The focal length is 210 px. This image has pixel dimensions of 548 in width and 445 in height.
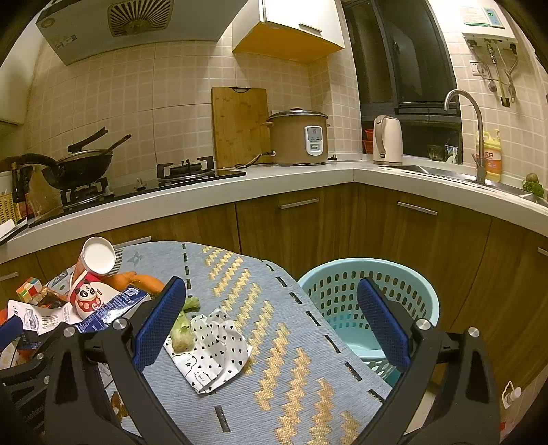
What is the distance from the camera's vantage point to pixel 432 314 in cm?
23.6

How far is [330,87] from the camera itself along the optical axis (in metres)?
1.03

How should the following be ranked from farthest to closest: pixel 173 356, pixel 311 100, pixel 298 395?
pixel 311 100 → pixel 173 356 → pixel 298 395

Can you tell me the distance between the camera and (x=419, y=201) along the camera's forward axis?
51.2 cm

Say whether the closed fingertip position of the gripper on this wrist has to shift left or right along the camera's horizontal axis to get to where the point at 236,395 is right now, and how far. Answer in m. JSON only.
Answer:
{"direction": "left", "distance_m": 0.031}

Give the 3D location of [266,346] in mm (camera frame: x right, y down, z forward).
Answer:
(-7, 120, 180)

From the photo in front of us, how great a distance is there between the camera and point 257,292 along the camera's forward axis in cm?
26.2

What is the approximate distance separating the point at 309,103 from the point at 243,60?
506 millimetres

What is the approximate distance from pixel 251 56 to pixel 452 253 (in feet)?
4.31

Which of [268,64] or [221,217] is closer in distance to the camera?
[221,217]

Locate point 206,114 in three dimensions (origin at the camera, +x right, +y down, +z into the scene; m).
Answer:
(-0.335, -0.544, 0.925)

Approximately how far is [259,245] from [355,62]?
1448mm

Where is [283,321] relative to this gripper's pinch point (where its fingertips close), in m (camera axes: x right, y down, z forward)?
(0.010, 0.071, 0.083)

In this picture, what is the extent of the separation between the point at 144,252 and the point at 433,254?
0.76 m

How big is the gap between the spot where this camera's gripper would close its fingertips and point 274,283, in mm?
160

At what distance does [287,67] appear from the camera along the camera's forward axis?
1053 mm

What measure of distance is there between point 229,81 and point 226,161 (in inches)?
17.74

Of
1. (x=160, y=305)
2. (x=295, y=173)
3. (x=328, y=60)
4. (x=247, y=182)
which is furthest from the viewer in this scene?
(x=328, y=60)

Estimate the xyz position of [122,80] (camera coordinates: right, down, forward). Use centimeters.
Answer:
(-73.8, -69.7, 64.6)

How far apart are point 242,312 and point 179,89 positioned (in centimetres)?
105.8

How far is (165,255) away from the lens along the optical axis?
35.8 centimetres

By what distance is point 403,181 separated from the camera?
53.7cm

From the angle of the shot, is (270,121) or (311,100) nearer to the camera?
(270,121)

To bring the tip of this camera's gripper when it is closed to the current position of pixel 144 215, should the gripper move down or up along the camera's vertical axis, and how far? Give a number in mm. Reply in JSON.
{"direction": "up", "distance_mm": 54}

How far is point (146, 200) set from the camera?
15.88 inches

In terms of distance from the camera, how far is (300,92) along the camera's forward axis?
3.751 ft
